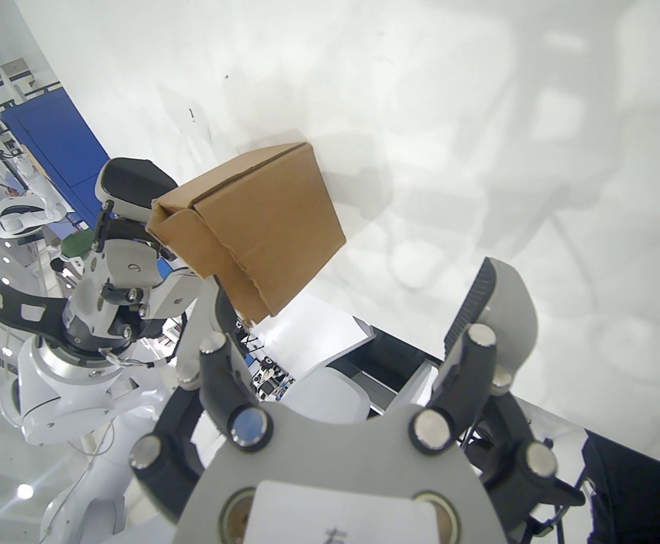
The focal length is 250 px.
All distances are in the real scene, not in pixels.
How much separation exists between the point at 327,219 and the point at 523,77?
118mm

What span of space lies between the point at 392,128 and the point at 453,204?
1.86 inches

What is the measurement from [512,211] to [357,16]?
10.4 cm

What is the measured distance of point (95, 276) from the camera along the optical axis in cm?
17.1

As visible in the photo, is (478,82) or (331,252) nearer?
(478,82)

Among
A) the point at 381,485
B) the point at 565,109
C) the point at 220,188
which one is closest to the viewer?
the point at 381,485

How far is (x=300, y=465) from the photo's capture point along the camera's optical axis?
5.0 centimetres

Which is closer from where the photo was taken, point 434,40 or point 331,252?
point 434,40

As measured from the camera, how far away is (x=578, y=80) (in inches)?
2.80

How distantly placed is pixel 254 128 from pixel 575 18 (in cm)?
16.8

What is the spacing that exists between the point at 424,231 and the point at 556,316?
0.08m

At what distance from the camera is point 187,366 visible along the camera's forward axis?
7.7 centimetres

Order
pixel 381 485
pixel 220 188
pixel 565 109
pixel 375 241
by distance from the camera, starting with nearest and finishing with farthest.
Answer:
1. pixel 381 485
2. pixel 565 109
3. pixel 220 188
4. pixel 375 241

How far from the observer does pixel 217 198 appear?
0.368ft

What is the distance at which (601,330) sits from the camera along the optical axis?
117mm

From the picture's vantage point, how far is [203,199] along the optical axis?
11.0cm

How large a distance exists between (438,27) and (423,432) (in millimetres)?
125

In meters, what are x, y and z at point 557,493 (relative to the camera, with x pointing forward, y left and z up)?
(0.890, -0.852, -0.927)

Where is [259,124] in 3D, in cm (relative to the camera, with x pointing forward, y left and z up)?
(16.5, 5.5, 9.3)

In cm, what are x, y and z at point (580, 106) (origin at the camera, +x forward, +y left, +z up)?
(7.5, -7.6, 5.0)

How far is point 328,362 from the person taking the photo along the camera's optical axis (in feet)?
2.01

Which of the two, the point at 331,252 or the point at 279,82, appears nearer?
the point at 279,82

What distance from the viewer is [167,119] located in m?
0.24
